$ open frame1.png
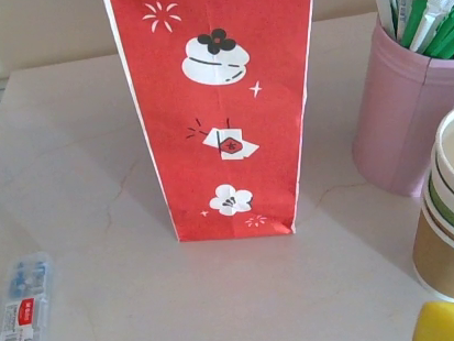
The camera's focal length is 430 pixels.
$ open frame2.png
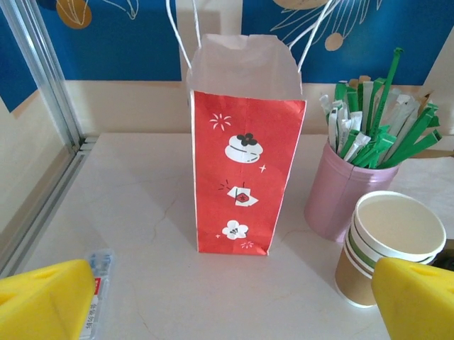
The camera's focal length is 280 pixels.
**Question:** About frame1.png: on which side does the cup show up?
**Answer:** Right

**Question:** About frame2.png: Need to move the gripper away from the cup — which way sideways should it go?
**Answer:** Left

